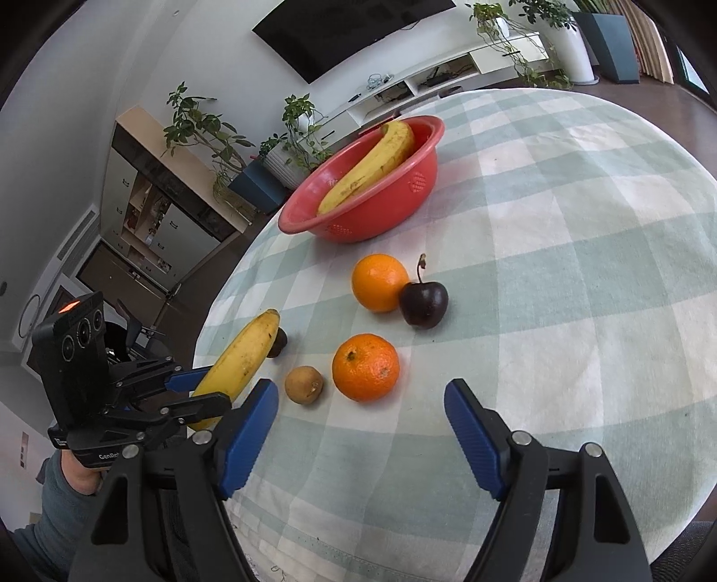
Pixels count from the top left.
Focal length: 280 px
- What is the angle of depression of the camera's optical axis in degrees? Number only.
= 36
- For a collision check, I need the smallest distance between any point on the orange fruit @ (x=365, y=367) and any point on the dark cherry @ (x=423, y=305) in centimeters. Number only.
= 1.7
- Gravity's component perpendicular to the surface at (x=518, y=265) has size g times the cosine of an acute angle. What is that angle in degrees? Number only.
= 0
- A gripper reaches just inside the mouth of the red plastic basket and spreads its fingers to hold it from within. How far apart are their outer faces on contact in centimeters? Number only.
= 18.3
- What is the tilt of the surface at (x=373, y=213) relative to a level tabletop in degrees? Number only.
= 66
